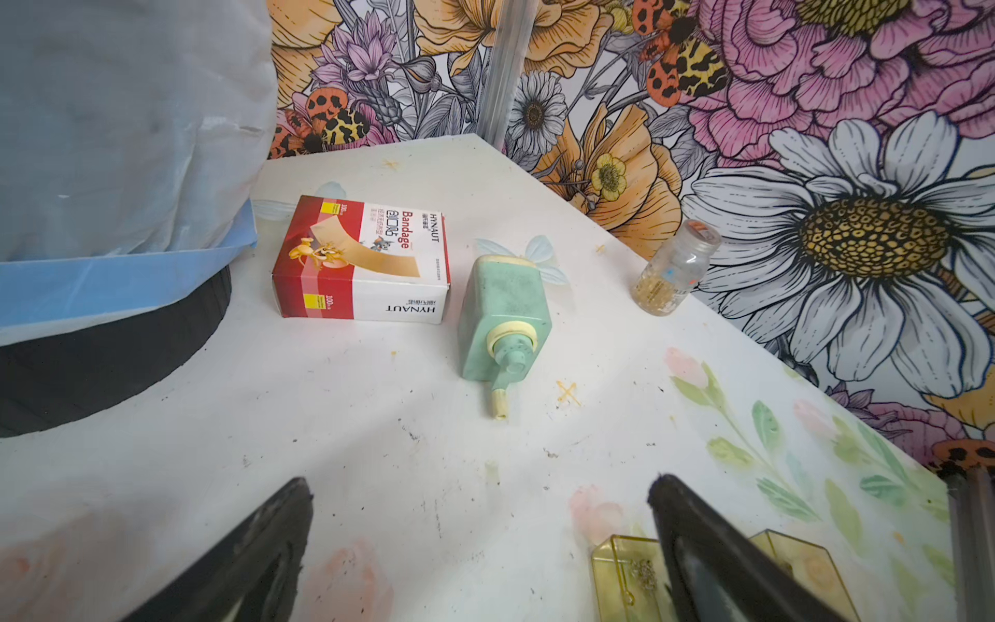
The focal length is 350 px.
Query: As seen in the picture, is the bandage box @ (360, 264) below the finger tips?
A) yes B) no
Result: B
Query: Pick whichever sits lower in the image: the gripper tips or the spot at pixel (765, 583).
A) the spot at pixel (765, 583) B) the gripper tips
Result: A
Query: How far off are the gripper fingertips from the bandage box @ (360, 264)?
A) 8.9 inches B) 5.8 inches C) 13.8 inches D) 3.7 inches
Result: A
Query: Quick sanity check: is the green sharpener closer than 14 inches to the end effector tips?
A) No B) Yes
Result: B
